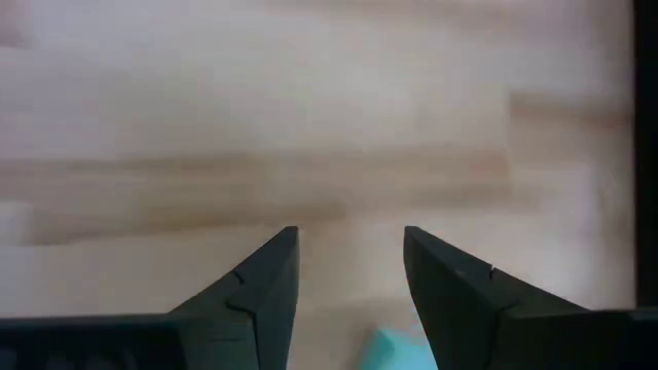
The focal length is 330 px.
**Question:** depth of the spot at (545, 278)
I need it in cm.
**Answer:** 15.9

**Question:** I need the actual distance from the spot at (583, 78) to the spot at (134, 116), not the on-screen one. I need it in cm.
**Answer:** 20.4

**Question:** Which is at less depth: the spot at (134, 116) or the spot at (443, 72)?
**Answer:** spot at (134, 116)

